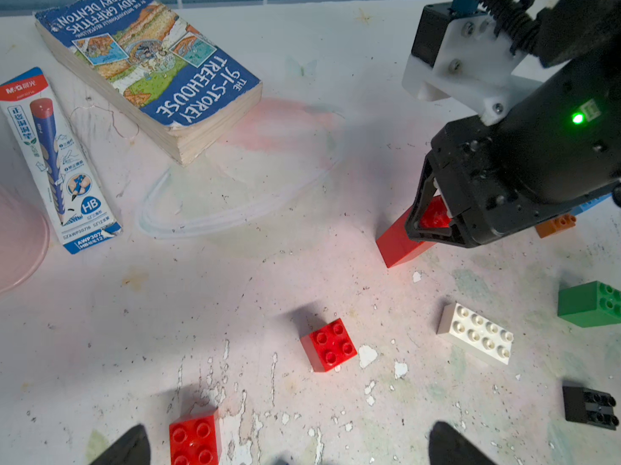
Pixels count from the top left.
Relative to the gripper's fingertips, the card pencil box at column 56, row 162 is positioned 22.2 centimetres to the left, 4.8 centimetres up and 22.3 centimetres forward.
